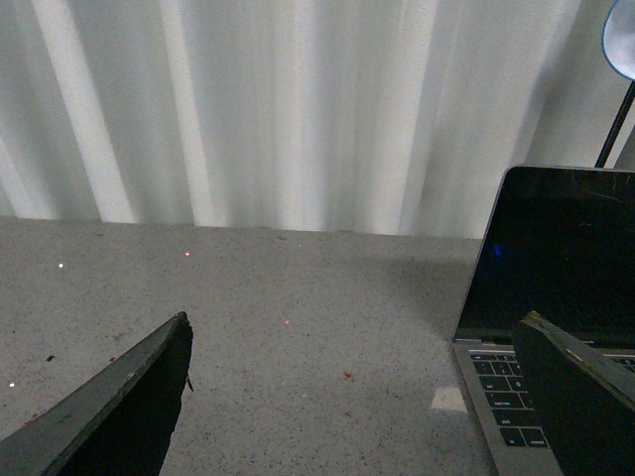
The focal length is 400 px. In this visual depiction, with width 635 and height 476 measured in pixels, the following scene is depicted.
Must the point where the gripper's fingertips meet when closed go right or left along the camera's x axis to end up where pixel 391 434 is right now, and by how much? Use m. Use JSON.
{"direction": "right", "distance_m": 0.056}

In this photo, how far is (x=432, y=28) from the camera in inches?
18.59

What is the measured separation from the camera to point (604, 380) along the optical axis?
2.95 inches

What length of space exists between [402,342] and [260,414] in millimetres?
175

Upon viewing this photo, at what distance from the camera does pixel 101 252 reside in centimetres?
57.2

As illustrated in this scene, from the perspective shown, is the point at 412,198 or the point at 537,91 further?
the point at 412,198

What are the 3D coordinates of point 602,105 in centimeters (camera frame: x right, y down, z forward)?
(38.6, -18.7, 53.0)

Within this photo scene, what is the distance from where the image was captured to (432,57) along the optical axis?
495 millimetres

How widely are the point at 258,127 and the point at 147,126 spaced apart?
0.553ft

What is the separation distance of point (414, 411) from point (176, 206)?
1.626ft

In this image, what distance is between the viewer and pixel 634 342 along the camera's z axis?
434 millimetres

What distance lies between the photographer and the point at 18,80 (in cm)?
54.8

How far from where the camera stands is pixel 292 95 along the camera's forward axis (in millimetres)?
532

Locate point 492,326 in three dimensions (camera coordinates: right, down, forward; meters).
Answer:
(0.190, 0.089, 0.426)

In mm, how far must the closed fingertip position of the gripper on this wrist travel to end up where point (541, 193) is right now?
307

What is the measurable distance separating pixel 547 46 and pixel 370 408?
47.7cm

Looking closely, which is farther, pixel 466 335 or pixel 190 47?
pixel 190 47

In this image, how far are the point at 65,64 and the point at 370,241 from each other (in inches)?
19.24

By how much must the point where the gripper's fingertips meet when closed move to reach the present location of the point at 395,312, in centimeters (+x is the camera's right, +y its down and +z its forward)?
(8.7, 6.3, 38.3)

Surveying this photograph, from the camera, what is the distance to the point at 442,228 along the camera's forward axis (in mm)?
677

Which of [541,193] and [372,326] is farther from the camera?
[372,326]

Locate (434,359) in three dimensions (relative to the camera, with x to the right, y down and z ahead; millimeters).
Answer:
(125, 124, 423)

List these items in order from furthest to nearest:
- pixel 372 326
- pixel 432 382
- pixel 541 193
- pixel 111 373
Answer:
pixel 372 326 → pixel 432 382 → pixel 541 193 → pixel 111 373

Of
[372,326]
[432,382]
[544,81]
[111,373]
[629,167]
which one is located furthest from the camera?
[629,167]

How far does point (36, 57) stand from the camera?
536 mm

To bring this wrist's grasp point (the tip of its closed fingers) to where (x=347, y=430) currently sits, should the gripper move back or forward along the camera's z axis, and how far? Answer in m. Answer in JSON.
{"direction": "forward", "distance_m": 0.245}

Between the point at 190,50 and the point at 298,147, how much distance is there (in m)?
0.184
